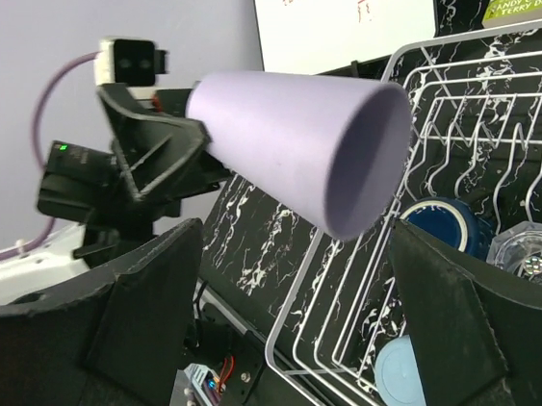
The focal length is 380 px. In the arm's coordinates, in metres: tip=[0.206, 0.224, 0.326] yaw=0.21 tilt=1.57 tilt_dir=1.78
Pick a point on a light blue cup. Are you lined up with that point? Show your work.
Light blue cup: at (397, 377)
Where the gripper would land, going straight down: (536, 369)
Gap right in the picture: about -0.067 m
Gap up in the picture: about -0.016 m
Picture right, in the arm's axes = (cos(yaw), sin(yaw)) = (cos(0.21), sin(0.21)) = (0.978, 0.208)
Picture up, in the arm's axes = (-sin(yaw), cos(yaw)) = (-0.208, 0.978)
Move = gap right * picture right + gap up * picture up = -0.067 * (0.978, 0.208) + (-0.016) * (-0.208, 0.978) = (-0.062, -0.030) m
New position = tip + move = (0.206, 0.224) + (-0.062, -0.030) = (0.144, 0.194) m
Length of the move = sqrt((-0.062)^2 + (-0.030)^2) = 0.069 m
Lined up (within 0.02 m)? 0.069 >= 0.02, so no
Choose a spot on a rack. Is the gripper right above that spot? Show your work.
Rack: at (506, 100)
Where the gripper would land, going straight down: (536, 369)
Gap right in the picture: about 0.081 m, ignoring height (the point only appears left of the landing spot because of the viewpoint)
Gap up in the picture: about 0.290 m
Picture right, in the arm's axes = (cos(yaw), sin(yaw)) = (cos(0.21), sin(0.21)) = (0.978, 0.208)
Picture up, in the arm's axes = (-sin(yaw), cos(yaw)) = (-0.208, 0.978)
Move = gap right * picture right + gap up * picture up = 0.081 * (0.978, 0.208) + 0.290 * (-0.208, 0.978) = (0.019, 0.300) m
New position = tip + move = (0.206, 0.224) + (0.019, 0.300) = (0.225, 0.524) m
Length of the move = sqrt(0.019^2 + 0.300^2) = 0.301 m
Lined up (within 0.02 m)? 0.301 >= 0.02, so no
